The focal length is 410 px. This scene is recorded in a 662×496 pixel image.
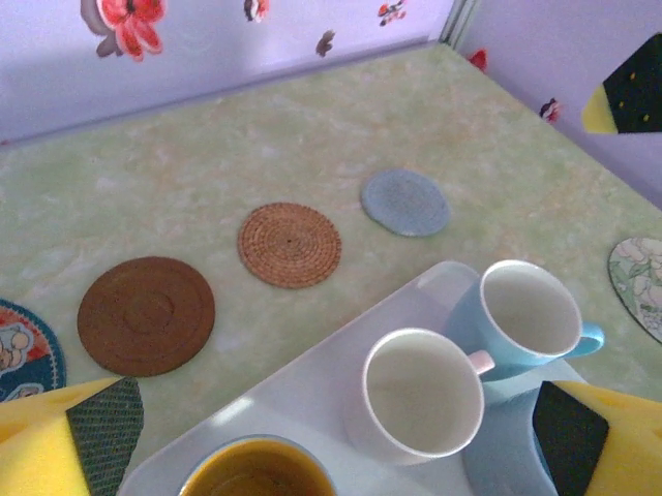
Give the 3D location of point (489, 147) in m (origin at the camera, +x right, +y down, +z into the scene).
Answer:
(0.235, -0.149, 0.599)

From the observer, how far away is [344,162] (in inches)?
20.36

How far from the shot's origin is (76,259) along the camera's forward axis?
0.37 m

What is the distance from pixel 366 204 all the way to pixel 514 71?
49.6cm

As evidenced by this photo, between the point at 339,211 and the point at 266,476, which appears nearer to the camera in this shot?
the point at 266,476

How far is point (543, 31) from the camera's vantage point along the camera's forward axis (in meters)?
0.69

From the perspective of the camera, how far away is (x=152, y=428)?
305 mm

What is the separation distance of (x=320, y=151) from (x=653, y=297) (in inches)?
17.52

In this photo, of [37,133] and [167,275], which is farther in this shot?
[37,133]

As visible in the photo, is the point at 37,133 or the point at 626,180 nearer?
the point at 37,133

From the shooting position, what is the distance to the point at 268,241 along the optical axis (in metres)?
0.42

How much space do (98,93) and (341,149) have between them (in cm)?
29.7

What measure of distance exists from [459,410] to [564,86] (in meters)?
0.66

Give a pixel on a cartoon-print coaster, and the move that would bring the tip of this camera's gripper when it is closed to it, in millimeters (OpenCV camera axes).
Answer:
(21,351), offset (-243, 52, 219)

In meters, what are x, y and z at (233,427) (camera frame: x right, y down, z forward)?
(-0.076, 0.139, 0.313)

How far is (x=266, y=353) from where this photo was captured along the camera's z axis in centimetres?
35.5

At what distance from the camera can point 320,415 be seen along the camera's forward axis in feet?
1.09

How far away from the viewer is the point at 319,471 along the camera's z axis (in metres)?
0.21
